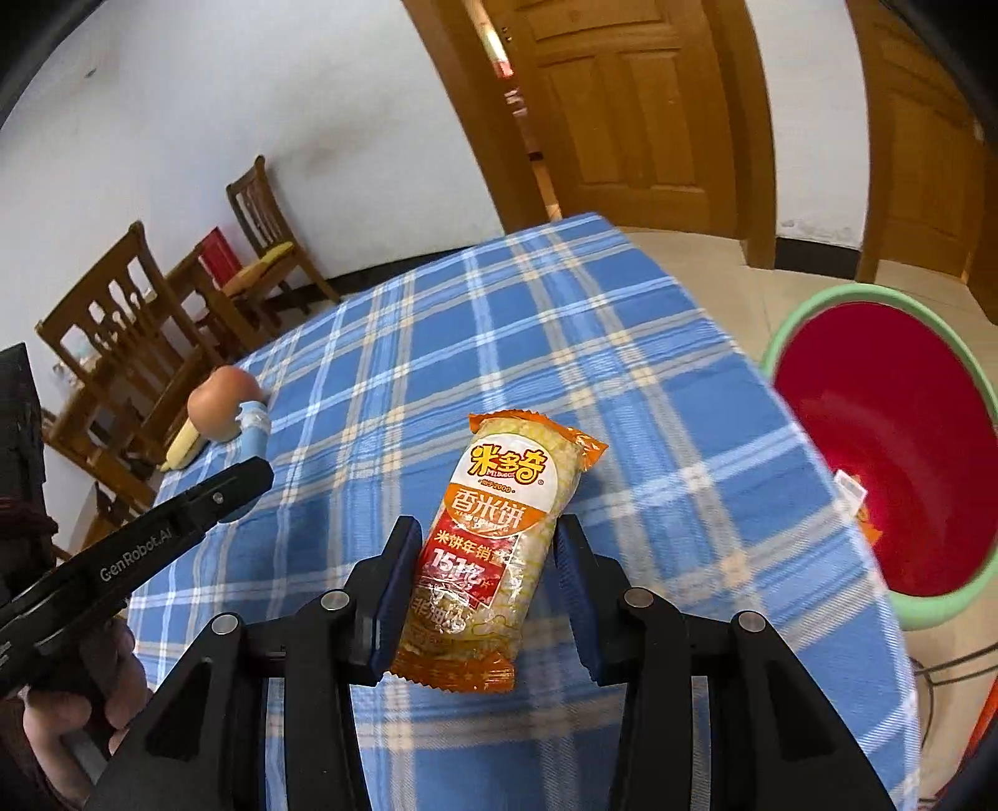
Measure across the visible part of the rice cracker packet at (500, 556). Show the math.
True span ≈ 3.4 cm
Endpoints: (432, 530), (540, 572)
Span in pixels = √((540 - 432)² + (572 - 530)²) = 116 px
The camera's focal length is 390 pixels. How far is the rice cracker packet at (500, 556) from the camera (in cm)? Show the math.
Distance = focal length × true span / span in pixels = 390 × 3.4 / 116 = 11.4 cm
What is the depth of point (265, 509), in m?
0.235
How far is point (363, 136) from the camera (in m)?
1.108
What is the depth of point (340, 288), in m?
1.870
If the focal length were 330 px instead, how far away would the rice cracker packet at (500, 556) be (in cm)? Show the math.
Distance = focal length × true span / span in pixels = 330 × 3.4 / 116 = 9.7 cm
